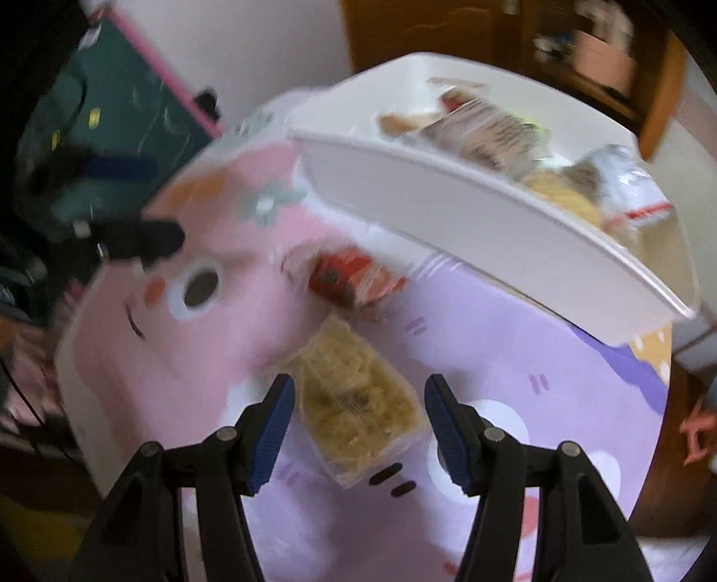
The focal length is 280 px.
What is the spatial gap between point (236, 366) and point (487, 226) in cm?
19.0

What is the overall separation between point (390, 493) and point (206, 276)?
227 mm

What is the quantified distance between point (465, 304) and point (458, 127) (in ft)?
0.48

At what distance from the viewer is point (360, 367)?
0.14 m

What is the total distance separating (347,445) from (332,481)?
3.9 cm

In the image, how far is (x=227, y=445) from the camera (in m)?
0.07

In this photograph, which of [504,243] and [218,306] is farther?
[218,306]

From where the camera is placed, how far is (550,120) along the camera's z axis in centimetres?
22.1

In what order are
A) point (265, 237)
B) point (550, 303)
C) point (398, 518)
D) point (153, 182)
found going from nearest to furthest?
1. point (398, 518)
2. point (550, 303)
3. point (265, 237)
4. point (153, 182)

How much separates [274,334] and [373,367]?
0.08 m

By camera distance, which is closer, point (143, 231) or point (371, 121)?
point (143, 231)

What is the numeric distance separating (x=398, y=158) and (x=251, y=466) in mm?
158

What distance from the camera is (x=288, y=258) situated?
21.9cm

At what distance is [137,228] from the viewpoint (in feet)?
0.27

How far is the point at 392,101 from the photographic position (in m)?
0.27

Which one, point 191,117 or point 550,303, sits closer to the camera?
point 550,303

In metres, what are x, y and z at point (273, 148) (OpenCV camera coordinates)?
(-0.109, -0.186, 0.315)

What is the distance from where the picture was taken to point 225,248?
23.9cm

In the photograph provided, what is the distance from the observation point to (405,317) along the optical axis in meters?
0.18

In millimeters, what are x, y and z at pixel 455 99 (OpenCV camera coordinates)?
(109, -219, 247)

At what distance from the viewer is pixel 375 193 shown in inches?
7.32

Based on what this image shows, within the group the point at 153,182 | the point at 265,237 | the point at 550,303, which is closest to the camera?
the point at 550,303

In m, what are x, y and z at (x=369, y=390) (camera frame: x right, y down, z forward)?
(0.006, 0.052, 0.137)
